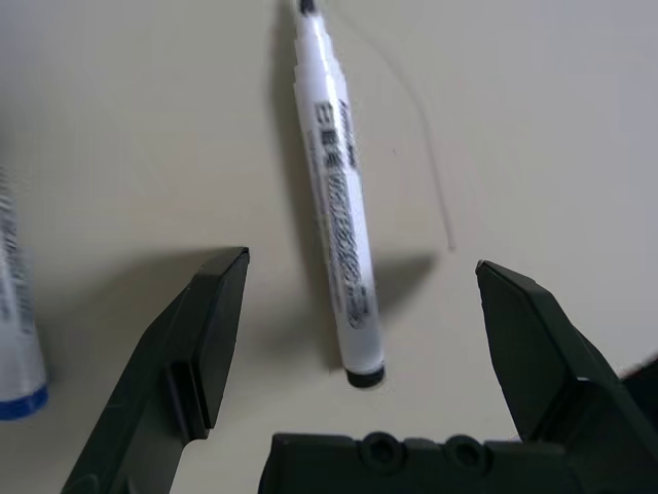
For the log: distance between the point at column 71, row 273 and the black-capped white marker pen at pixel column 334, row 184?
8.8 centimeters
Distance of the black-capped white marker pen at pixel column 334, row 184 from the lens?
12.1 centimeters
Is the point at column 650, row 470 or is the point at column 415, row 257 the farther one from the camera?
The point at column 415, row 257
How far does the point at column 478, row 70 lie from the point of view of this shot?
12.7 centimeters
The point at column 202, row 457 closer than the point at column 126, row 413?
Nope
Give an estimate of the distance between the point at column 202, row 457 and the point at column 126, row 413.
10.2 centimeters
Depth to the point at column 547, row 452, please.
6.1 centimeters
